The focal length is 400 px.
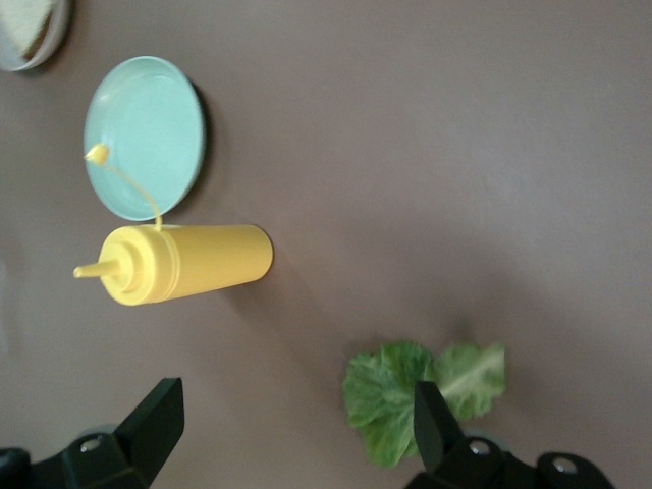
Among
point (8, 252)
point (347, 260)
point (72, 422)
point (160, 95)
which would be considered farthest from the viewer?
point (8, 252)

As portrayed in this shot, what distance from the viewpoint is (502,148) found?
33.6 cm

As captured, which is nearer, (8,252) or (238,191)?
(238,191)

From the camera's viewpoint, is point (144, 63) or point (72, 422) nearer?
point (144, 63)

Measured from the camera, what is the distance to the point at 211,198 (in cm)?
46.9

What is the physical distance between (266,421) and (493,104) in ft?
1.326

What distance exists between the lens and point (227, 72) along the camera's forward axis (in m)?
0.451

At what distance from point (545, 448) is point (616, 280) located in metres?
0.154

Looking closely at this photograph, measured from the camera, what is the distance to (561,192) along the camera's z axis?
1.048 ft

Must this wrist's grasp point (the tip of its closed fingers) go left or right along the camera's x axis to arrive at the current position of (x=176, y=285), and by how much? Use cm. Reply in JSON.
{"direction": "left", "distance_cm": 10.8}

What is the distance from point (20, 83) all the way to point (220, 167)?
0.426m

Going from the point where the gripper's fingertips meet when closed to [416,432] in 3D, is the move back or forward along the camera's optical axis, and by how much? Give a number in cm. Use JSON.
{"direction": "back", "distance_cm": 2.0}

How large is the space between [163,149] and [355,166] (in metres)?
0.254

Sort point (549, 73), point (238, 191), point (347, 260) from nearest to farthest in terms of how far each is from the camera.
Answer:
point (549, 73)
point (347, 260)
point (238, 191)

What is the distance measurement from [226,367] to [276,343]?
0.080 m

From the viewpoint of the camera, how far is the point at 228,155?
0.456 meters

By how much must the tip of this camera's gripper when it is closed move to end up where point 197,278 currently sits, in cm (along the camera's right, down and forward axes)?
(-9.9, -3.3, 16.6)

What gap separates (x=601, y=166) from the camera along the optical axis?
1.009ft

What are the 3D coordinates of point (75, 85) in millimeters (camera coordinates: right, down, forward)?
(-365, -233, 564)

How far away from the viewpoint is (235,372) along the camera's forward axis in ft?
1.530

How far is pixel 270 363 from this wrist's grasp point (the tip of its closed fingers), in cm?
29.6

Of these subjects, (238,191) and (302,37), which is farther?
(238,191)

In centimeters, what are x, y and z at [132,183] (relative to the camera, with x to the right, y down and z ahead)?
(-25.3, -8.1, 50.7)

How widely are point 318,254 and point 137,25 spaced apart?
391 mm

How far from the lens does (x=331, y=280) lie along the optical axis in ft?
1.341

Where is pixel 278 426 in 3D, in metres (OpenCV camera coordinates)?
(-0.057, 0.204, 0.445)

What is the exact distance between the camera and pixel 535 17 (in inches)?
12.67
